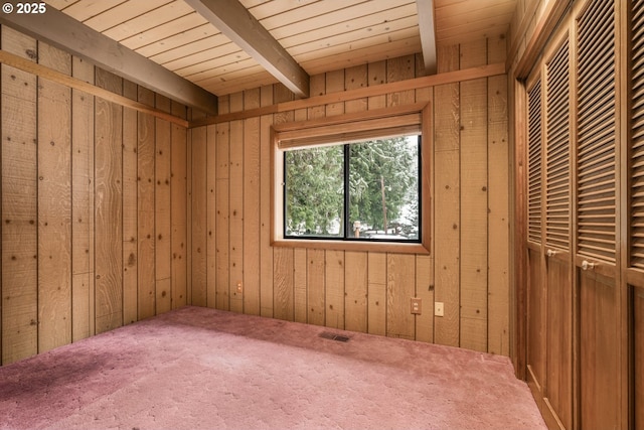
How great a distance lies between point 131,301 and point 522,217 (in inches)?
131

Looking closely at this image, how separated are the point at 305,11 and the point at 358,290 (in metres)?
2.14

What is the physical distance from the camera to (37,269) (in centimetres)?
212

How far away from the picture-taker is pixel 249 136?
119 inches

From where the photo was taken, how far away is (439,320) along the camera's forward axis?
89.0 inches

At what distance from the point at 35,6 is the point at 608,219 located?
3.08m

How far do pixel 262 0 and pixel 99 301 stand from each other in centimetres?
269

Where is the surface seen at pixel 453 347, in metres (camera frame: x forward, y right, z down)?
(2.20, 1.00, 1.01)

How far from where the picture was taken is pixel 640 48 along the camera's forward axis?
0.76 m

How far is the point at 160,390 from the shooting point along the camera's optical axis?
167cm

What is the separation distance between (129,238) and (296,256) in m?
1.60

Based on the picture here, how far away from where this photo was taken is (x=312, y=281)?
2730 millimetres

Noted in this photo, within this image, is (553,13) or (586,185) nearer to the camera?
(586,185)

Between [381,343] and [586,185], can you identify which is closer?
[586,185]

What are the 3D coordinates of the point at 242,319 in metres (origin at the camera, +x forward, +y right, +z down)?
(2.84, -0.79, 1.03)

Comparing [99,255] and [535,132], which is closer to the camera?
[535,132]

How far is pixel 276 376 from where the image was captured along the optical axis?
5.98 feet

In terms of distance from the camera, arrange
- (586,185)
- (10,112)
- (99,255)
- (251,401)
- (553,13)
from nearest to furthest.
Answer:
(586,185), (553,13), (251,401), (10,112), (99,255)

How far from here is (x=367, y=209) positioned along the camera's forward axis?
104 inches

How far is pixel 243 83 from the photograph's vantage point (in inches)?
115

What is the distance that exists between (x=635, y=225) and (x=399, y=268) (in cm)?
169

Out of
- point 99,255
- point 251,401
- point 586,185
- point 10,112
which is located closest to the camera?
point 586,185

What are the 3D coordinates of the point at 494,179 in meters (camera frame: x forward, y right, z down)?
(2.12, 1.27, -0.26)
